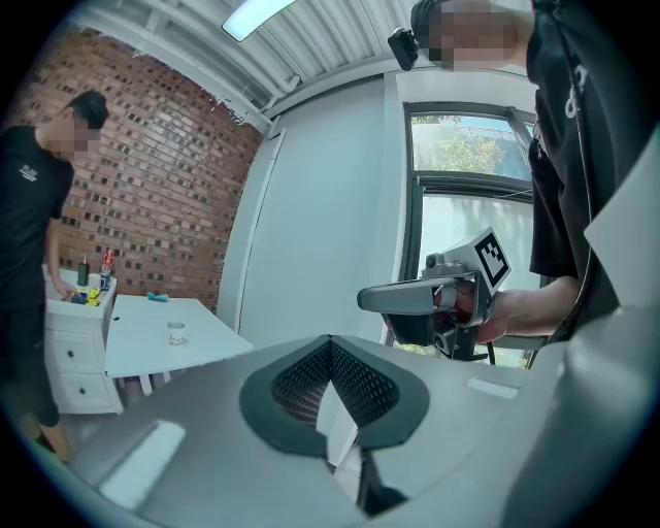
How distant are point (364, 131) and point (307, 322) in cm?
116.8

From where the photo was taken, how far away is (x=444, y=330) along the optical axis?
0.496ft

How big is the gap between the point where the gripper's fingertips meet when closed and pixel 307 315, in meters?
0.710

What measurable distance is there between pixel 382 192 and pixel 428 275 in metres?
0.544

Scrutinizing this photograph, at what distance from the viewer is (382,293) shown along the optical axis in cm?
15.5

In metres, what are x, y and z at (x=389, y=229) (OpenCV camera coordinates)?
(0.234, -0.129, 0.592)

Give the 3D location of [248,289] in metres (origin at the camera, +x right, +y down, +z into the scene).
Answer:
(-0.587, 0.196, 1.025)

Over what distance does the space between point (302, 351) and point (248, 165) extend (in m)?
1.756

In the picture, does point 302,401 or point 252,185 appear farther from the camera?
point 252,185

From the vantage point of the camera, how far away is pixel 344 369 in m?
0.084

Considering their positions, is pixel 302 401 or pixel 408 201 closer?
pixel 302 401

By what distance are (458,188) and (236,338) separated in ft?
4.701

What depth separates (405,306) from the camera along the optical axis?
146 mm

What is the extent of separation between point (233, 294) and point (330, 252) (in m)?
0.897

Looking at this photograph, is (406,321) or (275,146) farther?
(275,146)

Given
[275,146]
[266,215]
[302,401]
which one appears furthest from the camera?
[275,146]

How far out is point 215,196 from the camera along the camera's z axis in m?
1.089

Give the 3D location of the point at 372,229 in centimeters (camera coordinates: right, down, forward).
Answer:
(19.2, -14.7, 68.4)

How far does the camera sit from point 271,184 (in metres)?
1.089

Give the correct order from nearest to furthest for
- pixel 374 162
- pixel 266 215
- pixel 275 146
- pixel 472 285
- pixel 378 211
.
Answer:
pixel 472 285
pixel 378 211
pixel 374 162
pixel 266 215
pixel 275 146

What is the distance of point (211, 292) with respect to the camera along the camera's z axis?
1175 millimetres

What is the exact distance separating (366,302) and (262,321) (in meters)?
0.955

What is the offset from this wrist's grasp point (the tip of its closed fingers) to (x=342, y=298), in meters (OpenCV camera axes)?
(0.049, 0.116, 0.592)

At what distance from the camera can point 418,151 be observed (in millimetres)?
826

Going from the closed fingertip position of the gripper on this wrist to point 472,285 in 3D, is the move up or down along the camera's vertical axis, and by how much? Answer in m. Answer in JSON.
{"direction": "up", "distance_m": 0.028}

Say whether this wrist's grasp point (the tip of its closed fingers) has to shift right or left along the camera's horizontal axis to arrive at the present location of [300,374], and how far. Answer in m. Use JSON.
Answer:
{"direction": "left", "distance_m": 0.024}

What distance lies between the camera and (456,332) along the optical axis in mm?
144
